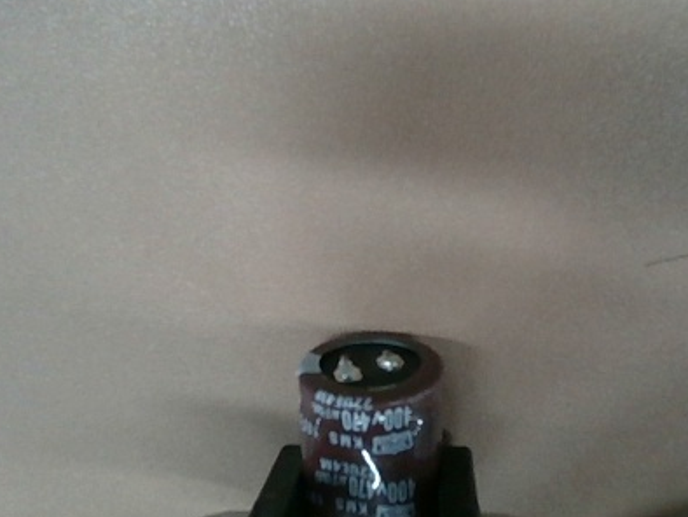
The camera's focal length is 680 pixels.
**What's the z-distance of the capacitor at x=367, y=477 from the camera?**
13.4cm

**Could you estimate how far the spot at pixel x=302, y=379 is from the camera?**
14.0cm

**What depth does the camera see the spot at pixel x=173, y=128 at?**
14.6cm

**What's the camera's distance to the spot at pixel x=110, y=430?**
17.3cm

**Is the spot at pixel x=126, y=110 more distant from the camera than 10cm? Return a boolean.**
true

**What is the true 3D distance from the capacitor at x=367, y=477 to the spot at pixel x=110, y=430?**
7.3cm

